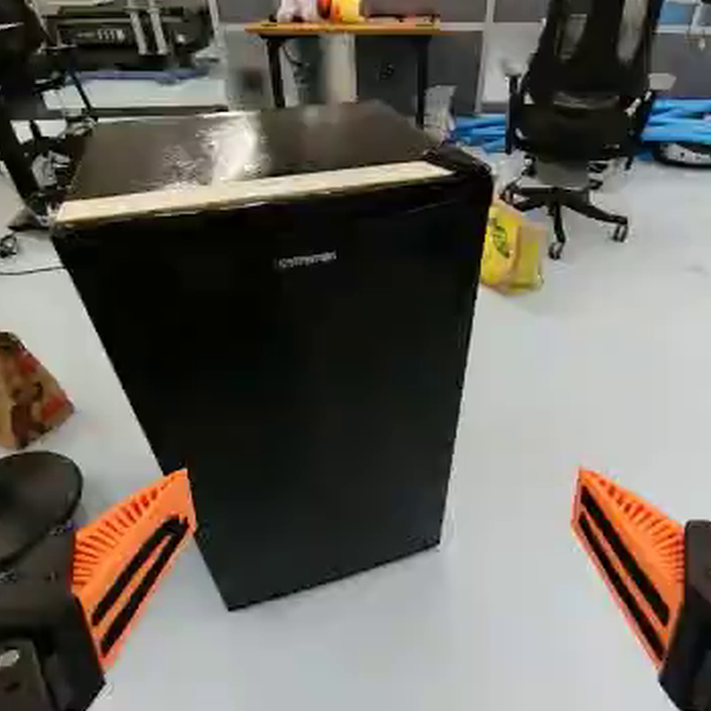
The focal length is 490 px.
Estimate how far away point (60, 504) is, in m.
1.026
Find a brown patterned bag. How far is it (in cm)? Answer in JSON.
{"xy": [5, 390], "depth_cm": 115.3}
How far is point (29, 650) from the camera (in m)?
0.103
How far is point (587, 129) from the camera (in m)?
1.878
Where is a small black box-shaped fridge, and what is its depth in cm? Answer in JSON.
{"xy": [288, 347], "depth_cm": 58.1}
